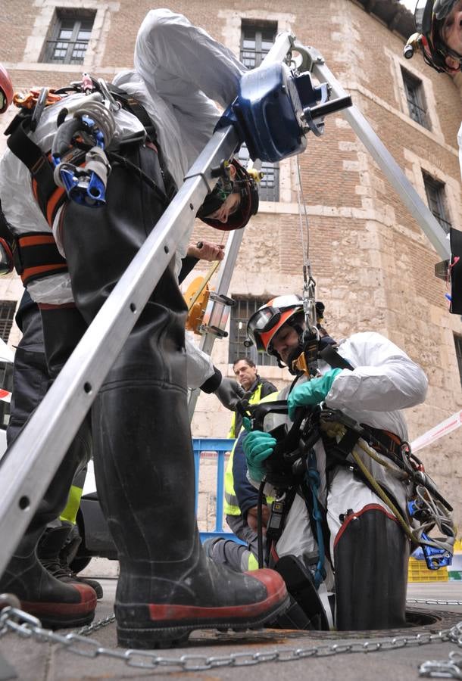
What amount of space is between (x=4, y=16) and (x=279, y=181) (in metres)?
8.03

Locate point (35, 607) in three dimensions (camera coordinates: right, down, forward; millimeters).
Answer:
(-495, 680, 1206)

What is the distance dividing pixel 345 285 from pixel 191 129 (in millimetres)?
7652

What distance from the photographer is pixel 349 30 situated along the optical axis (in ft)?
38.3

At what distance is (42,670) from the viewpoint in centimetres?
65

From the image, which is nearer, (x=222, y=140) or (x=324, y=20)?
(x=222, y=140)

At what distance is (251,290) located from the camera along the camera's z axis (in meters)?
8.78

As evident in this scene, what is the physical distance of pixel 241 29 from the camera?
1183 centimetres

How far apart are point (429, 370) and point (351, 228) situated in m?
3.15

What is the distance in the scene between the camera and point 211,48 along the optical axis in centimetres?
146

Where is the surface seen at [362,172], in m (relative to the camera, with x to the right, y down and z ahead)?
(2.78, -3.55, 10.05)

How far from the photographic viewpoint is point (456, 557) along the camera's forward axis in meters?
6.29

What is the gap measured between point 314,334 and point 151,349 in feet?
5.19

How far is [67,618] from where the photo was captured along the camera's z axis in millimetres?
1262

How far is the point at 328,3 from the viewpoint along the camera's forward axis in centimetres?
1205

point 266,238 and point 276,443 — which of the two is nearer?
point 276,443

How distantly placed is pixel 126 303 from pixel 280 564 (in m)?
1.54

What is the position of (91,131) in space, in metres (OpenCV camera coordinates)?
(-0.33, -0.49, 1.11)

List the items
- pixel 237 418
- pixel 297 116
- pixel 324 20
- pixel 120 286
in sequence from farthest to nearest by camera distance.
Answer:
pixel 324 20 → pixel 237 418 → pixel 297 116 → pixel 120 286

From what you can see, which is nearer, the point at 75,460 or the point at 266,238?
the point at 75,460

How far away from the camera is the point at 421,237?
10180 millimetres

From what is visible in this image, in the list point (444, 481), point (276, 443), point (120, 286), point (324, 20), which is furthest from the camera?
point (324, 20)

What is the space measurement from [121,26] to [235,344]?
28.7 ft
